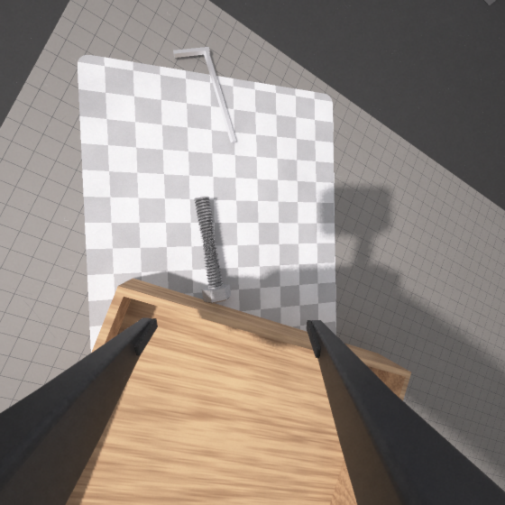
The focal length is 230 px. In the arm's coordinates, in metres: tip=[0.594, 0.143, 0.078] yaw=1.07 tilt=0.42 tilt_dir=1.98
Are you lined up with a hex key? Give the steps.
Hex key: pixel (215, 81)
Going straight down, the gripper lands at: (216, 295)
Offset right in the image: about -0.001 m
Offset up in the image: about 0.164 m
Image right, in the arm's axes = (cos(yaw), sin(yaw)) = (cos(1.07), sin(1.07)) = (0.480, 0.877)
Image up, in the arm's axes = (-sin(yaw), cos(yaw)) = (-0.877, 0.480)
Move = offset right * image right + offset up * image up = -0.001 * (0.480, 0.877) + 0.164 * (-0.877, 0.480) = (-0.144, 0.078) m
Target = tip + move = (0.594, 0.143) + (-0.144, 0.078) = (0.450, 0.221) m
Length of the move = sqrt((-0.144)^2 + 0.078^2) = 0.164 m
Lined up (within 0.02 m)? 0.164 >= 0.02, so no
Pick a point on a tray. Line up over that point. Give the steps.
Tray: pixel (219, 411)
Going straight down, the gripper lands at: (216, 295)
Offset right in the image: about 0.005 m
Offset up in the image: about -0.098 m
Image right, in the arm's axes = (cos(yaw), sin(yaw)) = (cos(1.07), sin(1.07)) = (0.480, 0.877)
Image up, in the arm's axes = (-sin(yaw), cos(yaw)) = (-0.877, 0.480)
Move = offset right * image right + offset up * image up = 0.005 * (0.480, 0.877) + (-0.098) * (-0.877, 0.480) = (0.088, -0.043) m
Target = tip + move = (0.594, 0.143) + (0.088, -0.043) = (0.682, 0.100) m
Length of the move = sqrt(0.088^2 + (-0.043)^2) = 0.098 m
Lined up to begin with (within 0.02 m)? 0.098 >= 0.02, so no
